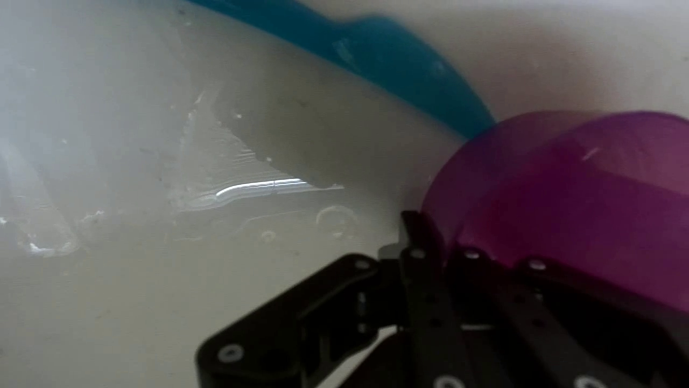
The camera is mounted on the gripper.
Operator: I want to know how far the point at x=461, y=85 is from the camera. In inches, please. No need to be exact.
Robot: Approx. 6 inches.
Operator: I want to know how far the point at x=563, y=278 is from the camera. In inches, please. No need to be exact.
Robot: Approx. 4 inches.
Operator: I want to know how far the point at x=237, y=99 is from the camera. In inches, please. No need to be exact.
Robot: Approx. 6 inches.
